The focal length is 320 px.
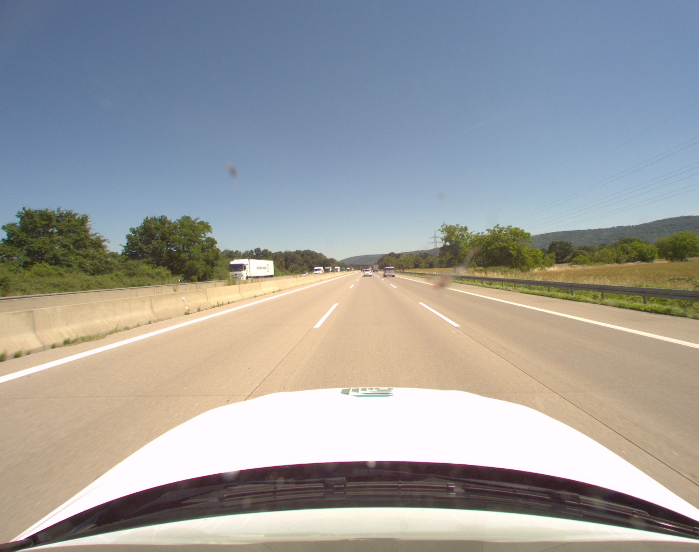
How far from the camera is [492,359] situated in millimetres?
5234

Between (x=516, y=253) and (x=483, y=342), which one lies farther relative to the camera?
(x=516, y=253)

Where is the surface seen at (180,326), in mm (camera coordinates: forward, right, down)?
(9375, -4737, 1408)

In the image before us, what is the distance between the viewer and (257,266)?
57140 millimetres

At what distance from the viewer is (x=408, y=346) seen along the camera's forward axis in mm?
6269

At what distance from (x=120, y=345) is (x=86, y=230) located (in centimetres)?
4712

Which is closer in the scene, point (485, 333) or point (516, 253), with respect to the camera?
point (485, 333)

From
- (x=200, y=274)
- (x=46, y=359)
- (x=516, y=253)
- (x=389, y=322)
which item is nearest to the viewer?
(x=46, y=359)

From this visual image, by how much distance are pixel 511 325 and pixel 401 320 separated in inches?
115

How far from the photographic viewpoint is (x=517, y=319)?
9.12m

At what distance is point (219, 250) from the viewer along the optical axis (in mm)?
67542

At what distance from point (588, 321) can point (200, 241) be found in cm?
6258

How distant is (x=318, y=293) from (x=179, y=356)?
1521cm

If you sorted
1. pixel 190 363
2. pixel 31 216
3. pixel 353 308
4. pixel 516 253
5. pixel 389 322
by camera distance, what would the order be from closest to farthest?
pixel 190 363 < pixel 389 322 < pixel 353 308 < pixel 31 216 < pixel 516 253

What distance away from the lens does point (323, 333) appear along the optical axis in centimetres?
774

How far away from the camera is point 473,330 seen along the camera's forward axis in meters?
7.62

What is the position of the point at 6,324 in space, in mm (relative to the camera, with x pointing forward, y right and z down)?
(6323, -6355, 884)

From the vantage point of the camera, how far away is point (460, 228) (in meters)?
71.8

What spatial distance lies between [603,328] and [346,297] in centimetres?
1200

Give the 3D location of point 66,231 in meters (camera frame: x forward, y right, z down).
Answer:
(41.05, -34.58, -5.40)

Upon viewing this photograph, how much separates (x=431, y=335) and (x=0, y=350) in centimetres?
818

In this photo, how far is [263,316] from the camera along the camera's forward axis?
10.9 m

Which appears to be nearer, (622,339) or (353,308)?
(622,339)
